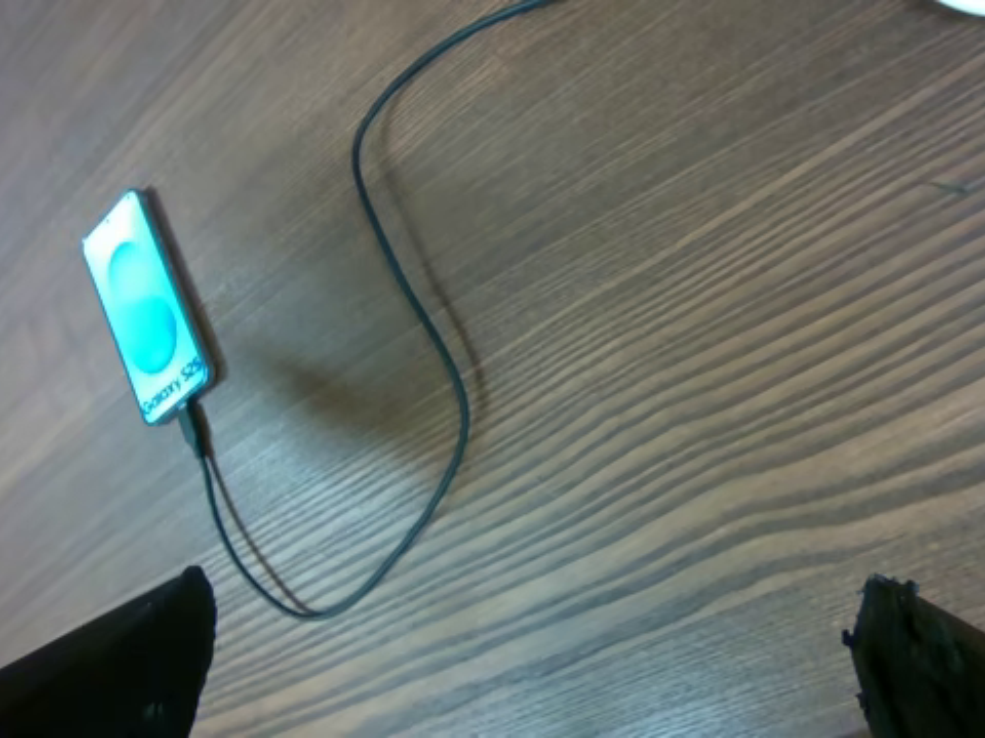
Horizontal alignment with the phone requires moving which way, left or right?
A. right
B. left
B
